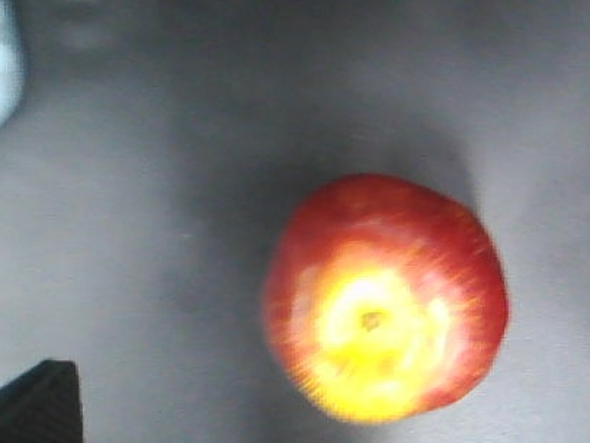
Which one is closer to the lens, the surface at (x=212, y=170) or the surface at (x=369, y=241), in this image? the surface at (x=369, y=241)
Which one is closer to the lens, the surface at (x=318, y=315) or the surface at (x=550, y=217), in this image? the surface at (x=318, y=315)
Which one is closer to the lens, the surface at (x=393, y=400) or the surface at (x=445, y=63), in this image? the surface at (x=393, y=400)
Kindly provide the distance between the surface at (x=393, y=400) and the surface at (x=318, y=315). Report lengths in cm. 3.3 centimetres
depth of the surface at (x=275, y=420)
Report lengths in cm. 30.0 centimetres
